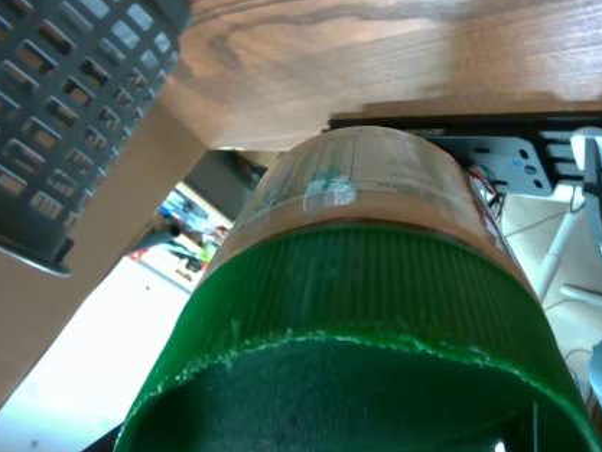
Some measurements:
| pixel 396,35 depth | 34.3 cm |
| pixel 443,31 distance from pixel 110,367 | 250.9 cm |
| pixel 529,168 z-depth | 33.5 cm |
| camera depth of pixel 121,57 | 43.6 cm |
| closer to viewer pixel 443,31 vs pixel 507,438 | pixel 507,438 |
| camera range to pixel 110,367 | 243.7 cm |
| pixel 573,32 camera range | 25.4 cm |
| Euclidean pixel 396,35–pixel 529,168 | 14.0 cm |
